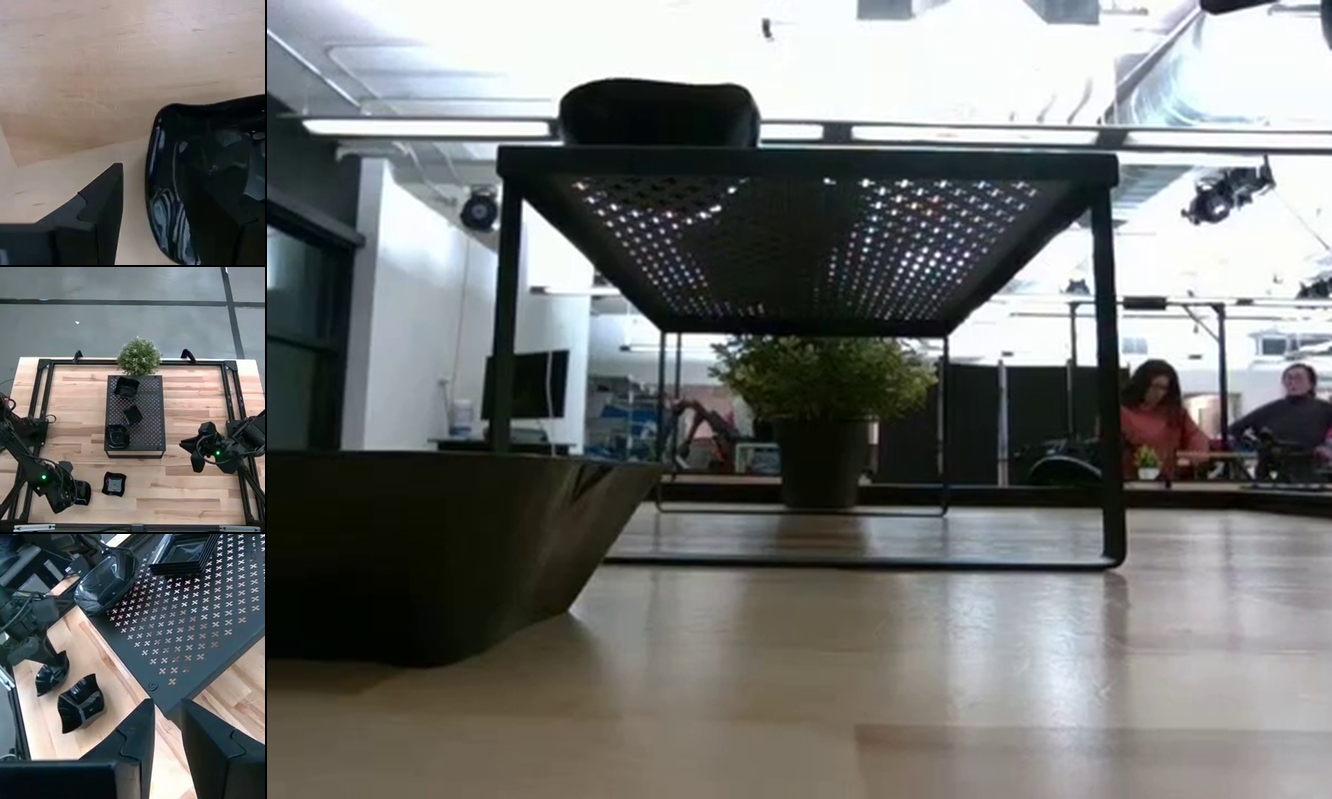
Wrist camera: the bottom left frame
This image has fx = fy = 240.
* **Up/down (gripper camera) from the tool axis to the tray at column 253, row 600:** up
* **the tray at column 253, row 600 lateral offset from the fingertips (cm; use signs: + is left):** -8.3
